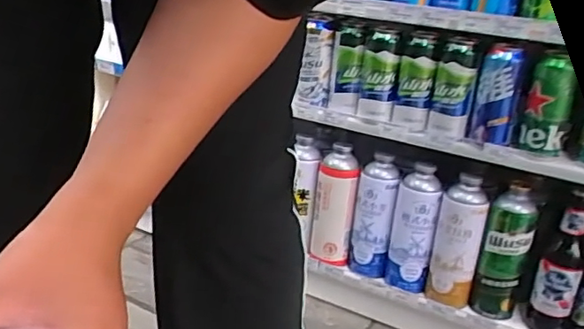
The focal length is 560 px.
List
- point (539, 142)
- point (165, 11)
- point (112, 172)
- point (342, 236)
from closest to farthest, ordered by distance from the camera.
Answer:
point (112, 172) → point (165, 11) → point (539, 142) → point (342, 236)

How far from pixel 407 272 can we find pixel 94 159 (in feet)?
2.605

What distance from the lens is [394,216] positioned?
104.9cm

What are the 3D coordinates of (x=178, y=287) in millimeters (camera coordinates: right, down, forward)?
(-111, 121, 550)

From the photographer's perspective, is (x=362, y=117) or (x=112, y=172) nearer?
(x=112, y=172)

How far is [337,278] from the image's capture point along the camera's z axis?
113.8 cm

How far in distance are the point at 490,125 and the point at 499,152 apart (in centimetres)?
4.7

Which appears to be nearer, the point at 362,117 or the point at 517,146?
the point at 517,146

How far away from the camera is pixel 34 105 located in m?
0.536

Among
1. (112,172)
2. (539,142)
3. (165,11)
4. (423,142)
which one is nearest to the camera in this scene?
(112,172)

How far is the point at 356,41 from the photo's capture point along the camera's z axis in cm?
101.7

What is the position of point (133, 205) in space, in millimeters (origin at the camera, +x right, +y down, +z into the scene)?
(-105, 27, 371)

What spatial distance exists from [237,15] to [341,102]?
0.680m

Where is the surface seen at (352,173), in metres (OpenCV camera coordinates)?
(0.117, 0.018, 1.083)

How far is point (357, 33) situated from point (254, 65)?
629 mm

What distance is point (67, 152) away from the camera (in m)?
0.565

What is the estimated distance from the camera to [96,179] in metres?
0.357

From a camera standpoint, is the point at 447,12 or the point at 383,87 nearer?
the point at 447,12

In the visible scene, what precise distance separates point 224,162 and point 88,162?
0.688ft

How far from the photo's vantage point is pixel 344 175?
1.086 metres

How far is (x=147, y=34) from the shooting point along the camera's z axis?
1.320 ft

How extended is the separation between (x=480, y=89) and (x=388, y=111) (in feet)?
0.544

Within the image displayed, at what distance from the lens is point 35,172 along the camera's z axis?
21.30 inches
